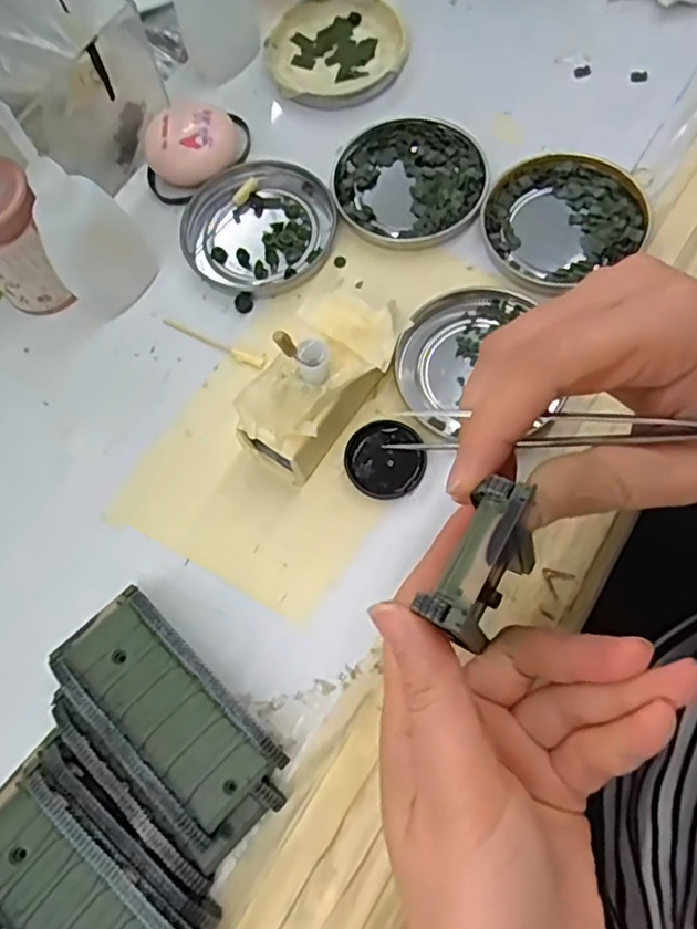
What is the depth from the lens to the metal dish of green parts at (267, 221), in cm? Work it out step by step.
Edge pixels: (179, 229), (336, 228)
Real span parallel to the image plane ≈ 8.2 cm
Span in pixels = sqrt((336 - 179)^2 + (229 - 228)^2) = 157 px
Focal length ≈ 670 px
Distance from the camera = focal length * real span / span in pixels = 670 * 8.2 / 157 = 35.0 cm
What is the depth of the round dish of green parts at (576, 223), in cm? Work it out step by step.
Edge pixels: (481, 223), (650, 223)
Real span parallel to the image plane ≈ 8.4 cm
Span in pixels = 650 - 481 = 169 px
Distance from the camera = focal length * real span / span in pixels = 670 * 8.4 / 169 = 33.3 cm
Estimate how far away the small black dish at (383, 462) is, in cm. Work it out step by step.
Edge pixels: (343, 460), (427, 460)
Real span parallel to the image plane ≈ 3.8 cm
Span in pixels = 427 - 343 = 84 px
Distance from the camera = focal length * real span / span in pixels = 670 * 3.8 / 84 = 30.3 cm
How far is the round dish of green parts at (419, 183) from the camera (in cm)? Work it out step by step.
Edge pixels: (332, 183), (487, 183)
Real span parallel to the image plane ≈ 8.2 cm
Span in pixels = 487 - 332 = 155 px
Distance from the camera = focal length * real span / span in pixels = 670 * 8.2 / 155 = 35.4 cm
